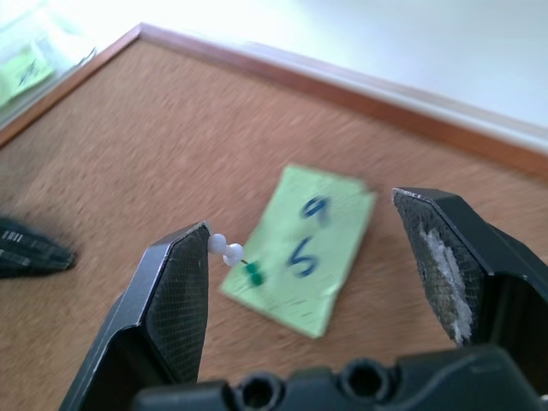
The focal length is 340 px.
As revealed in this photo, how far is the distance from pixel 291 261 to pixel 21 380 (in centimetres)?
14.0

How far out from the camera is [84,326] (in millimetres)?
166

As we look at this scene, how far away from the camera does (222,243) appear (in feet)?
0.451

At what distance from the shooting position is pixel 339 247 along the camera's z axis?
16.9cm

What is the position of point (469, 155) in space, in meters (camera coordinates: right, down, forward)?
(0.111, -0.028, 0.186)

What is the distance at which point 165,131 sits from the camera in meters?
0.230

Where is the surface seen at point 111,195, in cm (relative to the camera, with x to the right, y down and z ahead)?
(-9.7, -0.6, 20.7)

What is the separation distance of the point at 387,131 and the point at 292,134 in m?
0.058

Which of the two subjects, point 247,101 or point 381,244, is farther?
point 247,101

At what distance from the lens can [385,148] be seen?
0.649 feet

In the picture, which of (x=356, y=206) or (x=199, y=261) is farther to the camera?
(x=356, y=206)

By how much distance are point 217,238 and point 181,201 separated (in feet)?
0.239

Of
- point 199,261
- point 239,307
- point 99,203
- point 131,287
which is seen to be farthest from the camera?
point 99,203

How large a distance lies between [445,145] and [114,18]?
1.094 ft

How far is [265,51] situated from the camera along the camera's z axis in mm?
276

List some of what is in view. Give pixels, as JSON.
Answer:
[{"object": "white pushpin", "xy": [224, 249]}]

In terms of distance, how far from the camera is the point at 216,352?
0.498 ft

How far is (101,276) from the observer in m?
0.180
